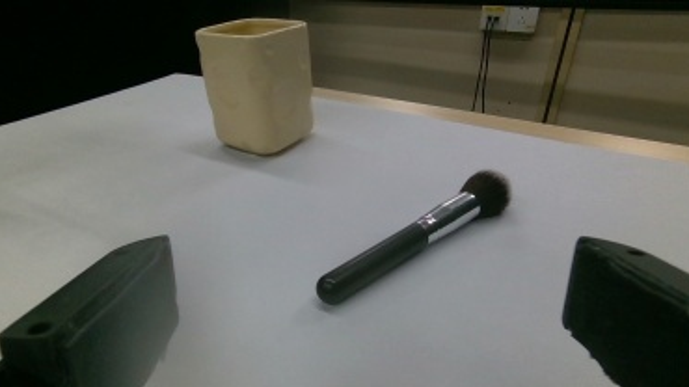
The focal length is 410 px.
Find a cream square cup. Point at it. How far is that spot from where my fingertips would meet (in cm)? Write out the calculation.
Where the fingertips would meet: at (364, 246), depth ≈ 11.2 cm
Cream square cup: at (256, 58), depth ≈ 33.2 cm
Ahead = object depth − fingertip depth = 33.2 − 11.2 = 22.0 cm
Right of the fingertips ≈ -7.2 cm
Down from the fingertips ≈ -14.1 cm
Total distance = √(ahead² + right² + down²) = √(22.0² + (-7.2)² + (-14.1)²) = 27.1 cm
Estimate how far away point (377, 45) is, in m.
1.558
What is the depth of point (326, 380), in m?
0.186
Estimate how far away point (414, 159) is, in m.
0.369
